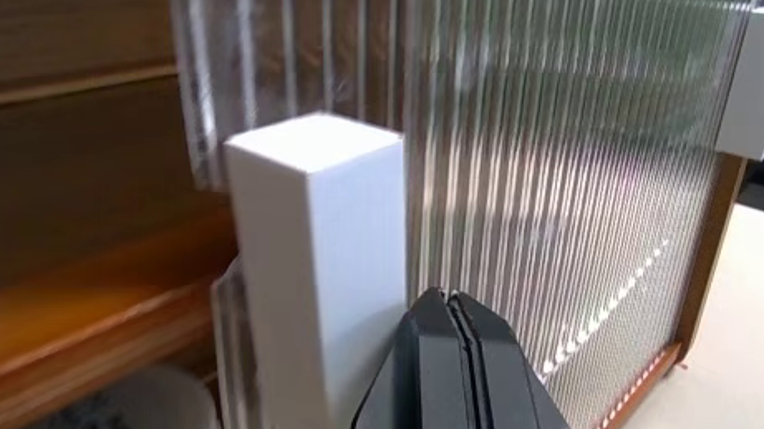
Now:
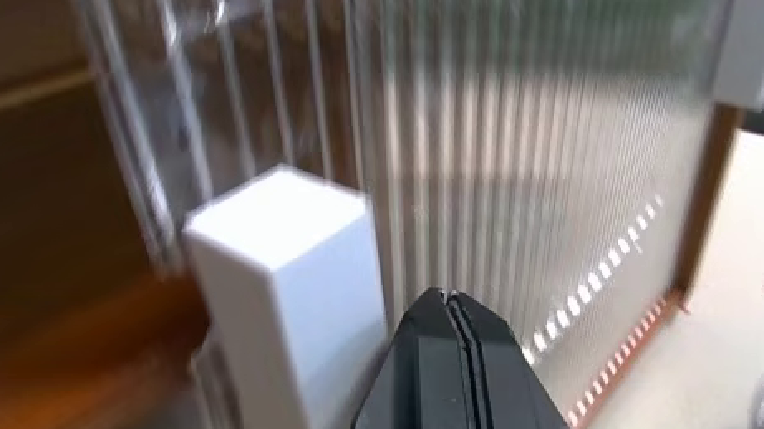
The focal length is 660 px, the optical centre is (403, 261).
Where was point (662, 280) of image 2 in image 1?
[662, 329]
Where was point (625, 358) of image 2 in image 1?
[624, 405]
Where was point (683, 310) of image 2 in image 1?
[682, 365]
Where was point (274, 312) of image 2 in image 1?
moved
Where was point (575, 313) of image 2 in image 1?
[584, 345]
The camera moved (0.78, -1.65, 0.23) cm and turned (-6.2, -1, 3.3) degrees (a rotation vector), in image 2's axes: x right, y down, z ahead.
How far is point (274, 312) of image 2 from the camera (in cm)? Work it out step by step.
Match in image 1: it moved, so can't triangulate
Depth by eye ~ 7.9 cm
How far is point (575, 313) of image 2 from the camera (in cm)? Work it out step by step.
Match in image 1: (584, 345)
Lens distortion: small
With the camera's turn undone = (584, 345) rotated by (6.2, 1, -3.3) degrees = (598, 263)
Shift in y = 263 - 313 = -50 px
Pixels from centre = 263 - 261 = 2 px
Depth = (focal length * move down - pixels from centre * move ahead) / shift = (660 * (-1.65) - 2 * 0.23) / (-50) = (-1089 - 0.46) / (-50) = -1089.46 / (-50) = 21.8 cm
